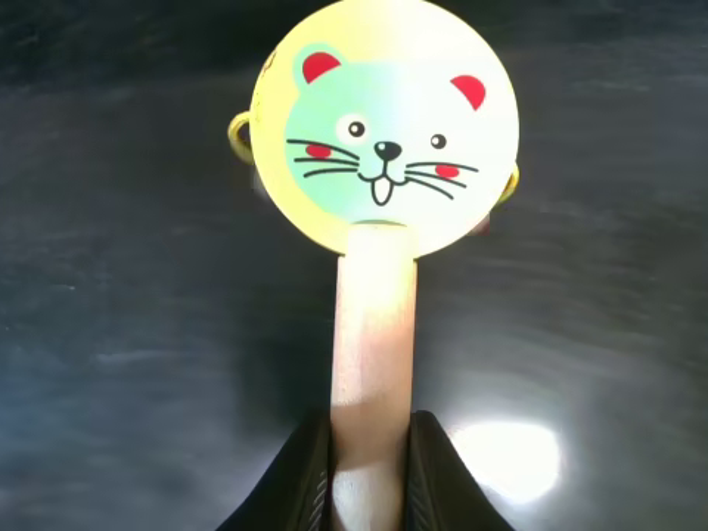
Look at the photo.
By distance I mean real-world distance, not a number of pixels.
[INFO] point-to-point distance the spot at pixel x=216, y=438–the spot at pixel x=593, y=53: 7.4 inches.
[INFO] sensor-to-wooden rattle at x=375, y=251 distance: 3.4 inches.
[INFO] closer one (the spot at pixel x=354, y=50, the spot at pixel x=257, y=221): The spot at pixel x=354, y=50.
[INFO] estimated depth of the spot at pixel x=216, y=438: 6.3 inches.
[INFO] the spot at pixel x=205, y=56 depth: 6.8 inches.
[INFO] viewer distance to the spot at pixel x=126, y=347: 6.4 inches.
